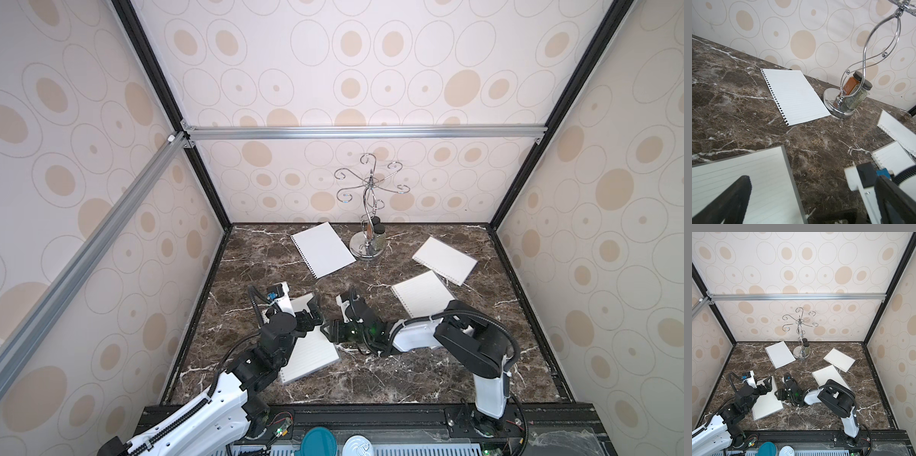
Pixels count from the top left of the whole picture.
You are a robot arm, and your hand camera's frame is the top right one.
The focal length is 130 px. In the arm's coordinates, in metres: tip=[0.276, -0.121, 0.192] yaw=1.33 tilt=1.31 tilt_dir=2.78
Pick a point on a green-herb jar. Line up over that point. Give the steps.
Green-herb jar: pixel (857, 98)
Going straight down, the gripper lands at: (769, 221)
Error right in the image ≈ 0.217 m
Error up in the image ≈ 0.322 m
Image right, in the arm's axes = (cos(yaw), sin(yaw)) = (cos(1.33), sin(1.33)) = (0.238, 0.971)
Image up, in the arm's axes = (-sin(yaw), cos(yaw)) = (-0.971, 0.238)
Move = error right × image right + error up × image up = 0.217 × (0.238, 0.971) + 0.322 × (-0.971, 0.238) = (-0.261, 0.287) m
Goal = tip + move = (0.276, -0.121) + (-0.261, 0.287) = (0.015, 0.166) m
Length of the move = √((-0.261)² + 0.287²) = 0.388 m
Lined up to begin with (within 0.02 m)? 0.388 ≥ 0.02, so no
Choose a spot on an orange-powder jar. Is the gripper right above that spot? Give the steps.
Orange-powder jar: pixel (852, 85)
Going straight down, the gripper lands at: (769, 221)
Error right in the image ≈ 0.199 m
Error up in the image ≈ 0.367 m
Image right, in the arm's axes = (cos(yaw), sin(yaw)) = (cos(1.33), sin(1.33)) = (0.238, 0.971)
Image up, in the arm's axes = (-sin(yaw), cos(yaw)) = (-0.971, 0.238)
Move = error right × image right + error up × image up = 0.199 × (0.238, 0.971) + 0.367 × (-0.971, 0.238) = (-0.309, 0.281) m
Goal = tip + move = (0.276, -0.121) + (-0.309, 0.281) = (-0.033, 0.160) m
Length of the move = √((-0.309)² + 0.281²) = 0.418 m
Lined up (within 0.02 m)? 0.418 ≥ 0.02, so no
